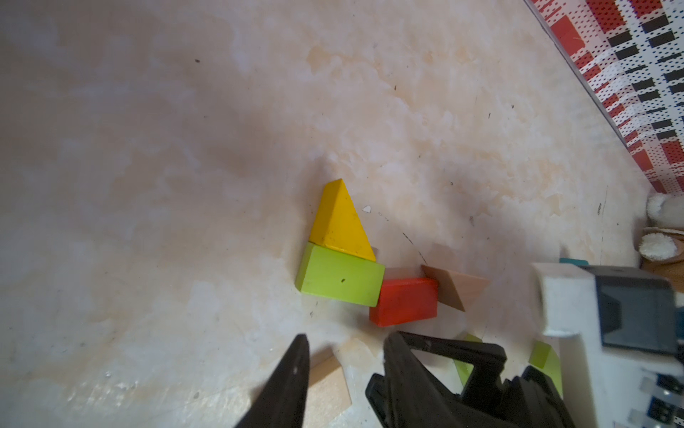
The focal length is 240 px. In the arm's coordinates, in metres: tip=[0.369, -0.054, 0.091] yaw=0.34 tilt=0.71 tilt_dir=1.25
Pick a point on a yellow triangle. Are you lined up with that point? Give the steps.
Yellow triangle: pixel (338, 222)
Spot straight below the gripper: (292, 299)
Offset right in the picture ≈ 0.020 m
Offset up in the picture ≈ 0.048 m
Picture right, in the arm's axes = (cos(yaw), sin(yaw)) = (cos(0.34), sin(0.34)) = (0.943, 0.333)
Picture up, in the arm's axes = (-sin(yaw), cos(yaw)) = (-0.333, 0.943)
Move = offset right · picture right + offset up · picture up = 0.020 · (0.943, 0.333) + 0.048 · (-0.333, 0.943) = (0.003, 0.052) m
New position = tip + move = (0.369, -0.054) + (0.003, 0.052) = (0.372, -0.002) m
Distance to move = √(0.003² + 0.052²) = 0.052 m
Lined up (within 0.02 m)? 0.052 ≥ 0.02, so no
